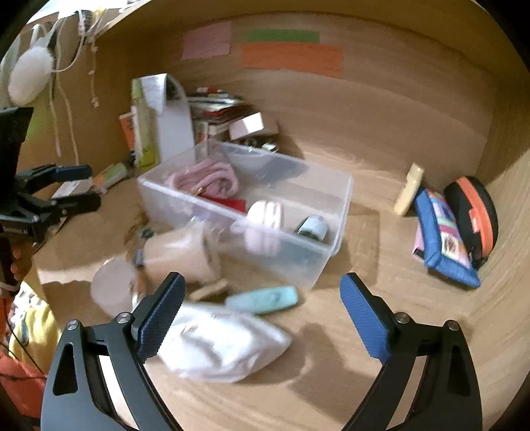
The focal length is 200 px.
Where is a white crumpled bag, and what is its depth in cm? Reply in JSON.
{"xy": [225, 345], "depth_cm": 12.2}
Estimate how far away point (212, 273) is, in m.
0.184
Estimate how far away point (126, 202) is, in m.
0.319
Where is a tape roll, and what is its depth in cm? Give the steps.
Location: (311, 227)
Endpoints: (302, 222), (328, 232)
Size in the image = √((328 − 302)² + (232 − 222)²) = 28 px
Real size ≈ 3.2 cm
Distance = focal length × real size ÷ size in the image = 200 × 3.2 ÷ 28 = 22.9 cm
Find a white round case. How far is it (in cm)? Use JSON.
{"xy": [265, 212], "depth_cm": 21.2}
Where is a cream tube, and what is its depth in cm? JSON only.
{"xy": [409, 189], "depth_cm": 28.5}
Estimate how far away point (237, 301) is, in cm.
18.8
